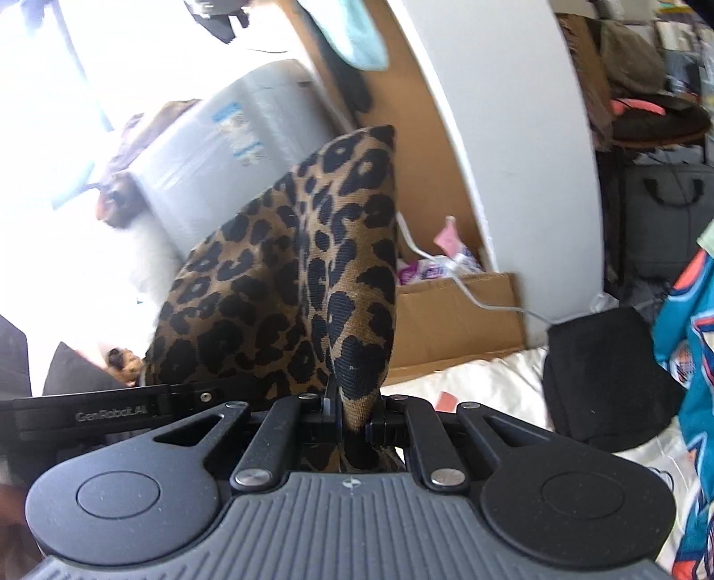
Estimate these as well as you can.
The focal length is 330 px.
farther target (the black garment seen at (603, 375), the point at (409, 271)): the point at (409, 271)
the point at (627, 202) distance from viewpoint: 58.0 centimetres
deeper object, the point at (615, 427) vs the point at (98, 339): the point at (98, 339)
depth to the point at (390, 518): 4.8 centimetres
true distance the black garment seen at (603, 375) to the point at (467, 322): 32.1 centimetres
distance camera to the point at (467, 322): 69.6 centimetres
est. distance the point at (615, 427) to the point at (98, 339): 134.5 centimetres
